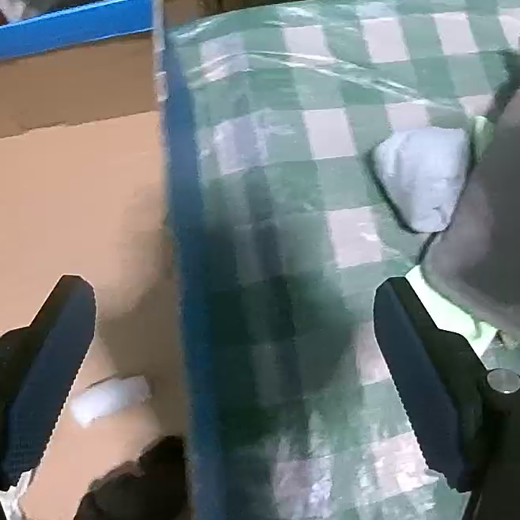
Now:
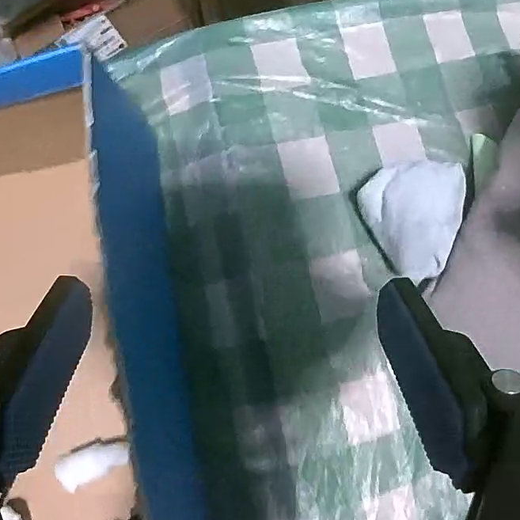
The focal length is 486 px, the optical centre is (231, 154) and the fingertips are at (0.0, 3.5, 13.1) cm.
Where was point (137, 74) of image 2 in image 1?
[178, 46]
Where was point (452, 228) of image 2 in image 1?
[457, 187]
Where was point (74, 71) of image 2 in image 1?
[144, 16]
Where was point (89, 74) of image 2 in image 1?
[160, 18]
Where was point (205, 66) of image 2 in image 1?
[241, 42]
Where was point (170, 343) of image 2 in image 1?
[198, 280]
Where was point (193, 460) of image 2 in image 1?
[212, 405]
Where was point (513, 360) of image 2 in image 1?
[511, 320]
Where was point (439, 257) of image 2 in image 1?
[445, 212]
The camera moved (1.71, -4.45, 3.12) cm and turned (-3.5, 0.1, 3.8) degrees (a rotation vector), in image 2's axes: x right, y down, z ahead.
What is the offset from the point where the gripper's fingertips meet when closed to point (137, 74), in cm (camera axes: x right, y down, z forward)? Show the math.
In image 1: (178, 46)
Lens distortion: small
With the camera's turn undone = (178, 46) rotated by (3.5, -0.1, -3.8) degrees = (168, 18)
Disparity in y = 18 - 74 = -56 px
Pixels from centre = 18 - 154 = -136 px
Depth = (focal length * move down - pixels from centre * move ahead) / disparity = (486 * (-4.45) - (-136) * 3.12) / (-56) = (-2162.7 - (-424.32)) / (-56) = -1738.38 / (-56) = 31.0 cm
Right of the camera: about -6.2 cm
Down from the camera: about -5.3 cm
Offset = (right, down, depth) - fingertips = (-6.2, -5.3, 31.0) - (0.0, 3.5, 13.1) = (-6.2, -8.8, 17.9) cm
If I closed now, would that point be between the fingertips? no
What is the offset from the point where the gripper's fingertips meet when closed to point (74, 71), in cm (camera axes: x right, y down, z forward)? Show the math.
In image 1: (144, 16)
Lens distortion: small
With the camera's turn undone = (144, 16) rotated by (3.5, -0.1, -3.8) degrees = (131, -10)
Disparity in y = -10 - 71 = -81 px
Pixels from centre = -10 - 154 = -164 px
Depth = (focal length * move down - pixels from centre * move ahead) / disparity = (486 * (-4.45) - (-164) * 3.12) / (-81) = (-2162.7 - (-511.68)) / (-81) = -1651.02 / (-81) = 20.4 cm
Right of the camera: about -6.9 cm
Down from the camera: about -3.7 cm
Offset = (right, down, depth) - fingertips = (-6.9, -3.7, 20.4) - (0.0, 3.5, 13.1) = (-6.9, -7.2, 7.3) cm
If I closed now, would that point be between the fingertips? no
